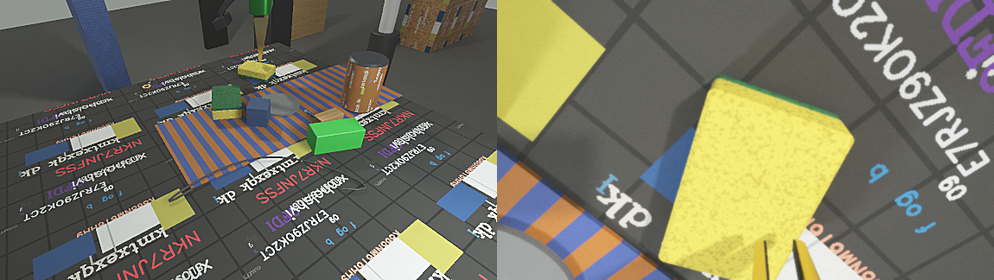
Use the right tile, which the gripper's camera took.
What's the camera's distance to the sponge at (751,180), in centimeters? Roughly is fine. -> around 12 centimeters
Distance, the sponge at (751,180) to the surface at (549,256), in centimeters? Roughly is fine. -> around 13 centimeters
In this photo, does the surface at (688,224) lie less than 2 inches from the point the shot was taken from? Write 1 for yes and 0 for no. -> 0
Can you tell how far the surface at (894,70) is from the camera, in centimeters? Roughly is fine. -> around 12 centimeters
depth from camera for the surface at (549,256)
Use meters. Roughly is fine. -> around 0.16 meters
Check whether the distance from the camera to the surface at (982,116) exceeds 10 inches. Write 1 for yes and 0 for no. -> 0
